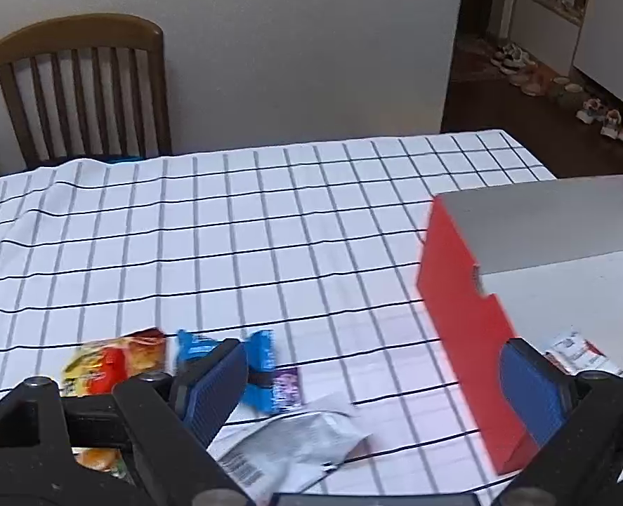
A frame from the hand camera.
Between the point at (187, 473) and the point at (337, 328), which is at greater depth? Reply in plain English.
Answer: Between the point at (187, 473) and the point at (337, 328), the more distant from the lens is the point at (337, 328).
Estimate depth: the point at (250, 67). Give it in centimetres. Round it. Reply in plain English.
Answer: The point at (250, 67) lies at roughly 122 cm from the camera.
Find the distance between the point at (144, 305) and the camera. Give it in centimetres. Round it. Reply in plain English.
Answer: The distance between the lens and the point at (144, 305) is 46 cm.
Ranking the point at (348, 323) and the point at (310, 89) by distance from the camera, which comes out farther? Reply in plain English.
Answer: Depth comparison of the point at (348, 323) and the point at (310, 89): the farther is the point at (310, 89).
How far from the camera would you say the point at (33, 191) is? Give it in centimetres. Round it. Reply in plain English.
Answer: The depth at the point at (33, 191) is 56 cm.
